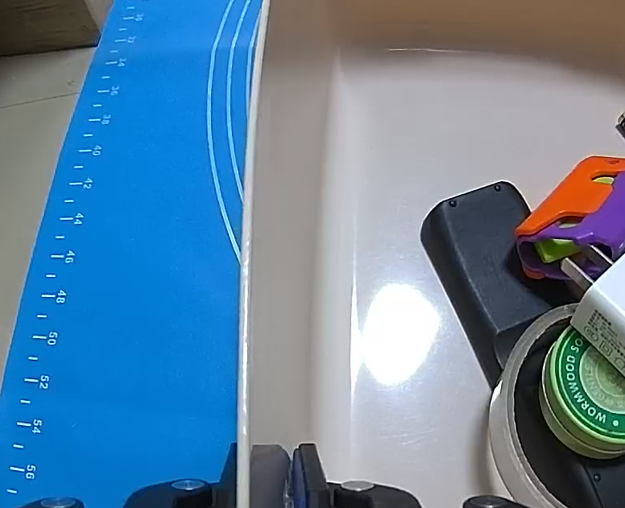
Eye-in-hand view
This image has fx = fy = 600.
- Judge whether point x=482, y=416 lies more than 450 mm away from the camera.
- no
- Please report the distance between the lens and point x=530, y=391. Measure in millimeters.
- about 192 mm
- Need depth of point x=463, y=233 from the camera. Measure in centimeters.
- about 23.2 cm
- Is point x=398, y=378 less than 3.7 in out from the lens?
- no
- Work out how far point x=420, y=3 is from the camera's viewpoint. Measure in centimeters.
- about 27.3 cm
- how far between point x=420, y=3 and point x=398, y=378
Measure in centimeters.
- about 17.8 cm
